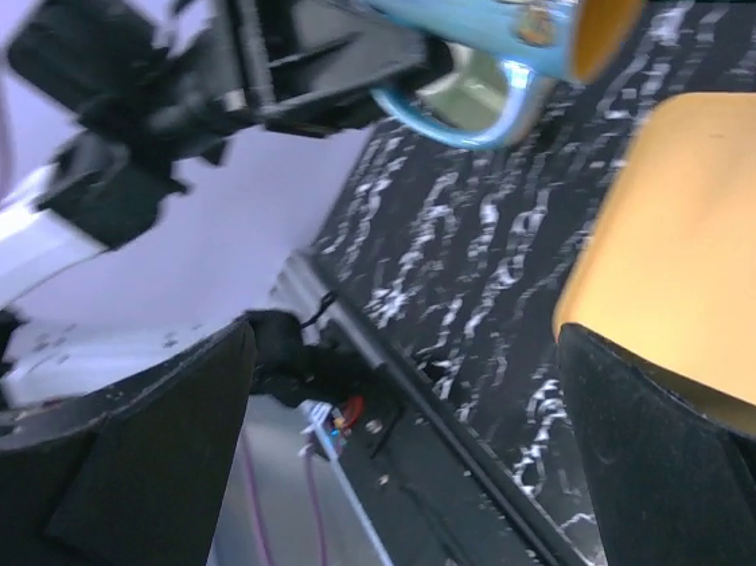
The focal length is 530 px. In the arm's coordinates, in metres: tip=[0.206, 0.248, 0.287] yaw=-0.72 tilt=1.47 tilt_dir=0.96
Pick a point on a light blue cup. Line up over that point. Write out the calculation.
Light blue cup: at (549, 4)
Spot straight below the gripper: (754, 456)
Gap right in the image ≈ 0.057 m (measured parallel to the ground, though from here the point appears left of the landing spot)
Gap up in the image ≈ 0.108 m
Image right, in the arm's axes = (cos(yaw), sin(yaw)) = (cos(-0.72), sin(-0.72)) = (0.752, -0.659)
Image up, in the arm's axes = (-sin(yaw), cos(yaw)) = (0.659, 0.752)
Move = gap right * image right + gap up * image up = 0.057 * (0.752, -0.659) + 0.108 * (0.659, 0.752) = (0.114, 0.044) m
Goal = tip + move = (0.206, 0.248) + (0.114, 0.044) = (0.320, 0.292) m
Length of the move = sqrt(0.114^2 + 0.044^2) = 0.122 m
Lined up before the move (within 0.02 m)? 0.122 >= 0.02, so no
